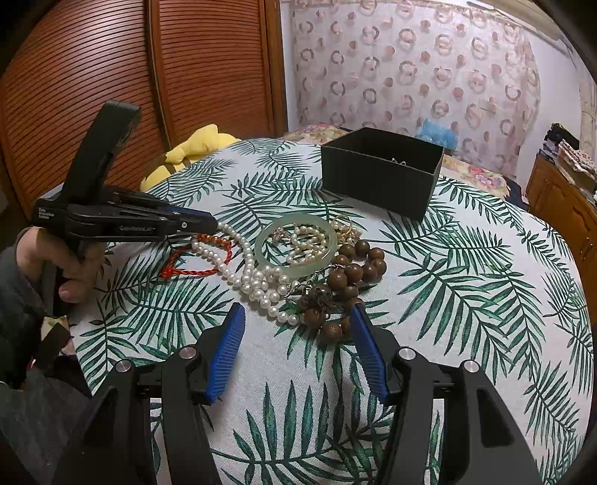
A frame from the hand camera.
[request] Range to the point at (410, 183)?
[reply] It's about 8in away.
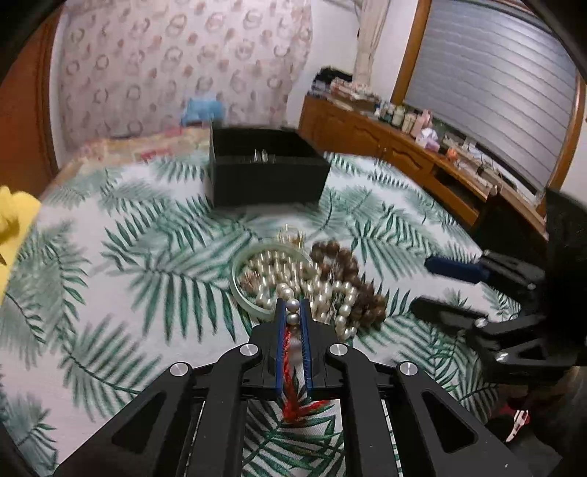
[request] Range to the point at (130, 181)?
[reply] It's about 9in away.
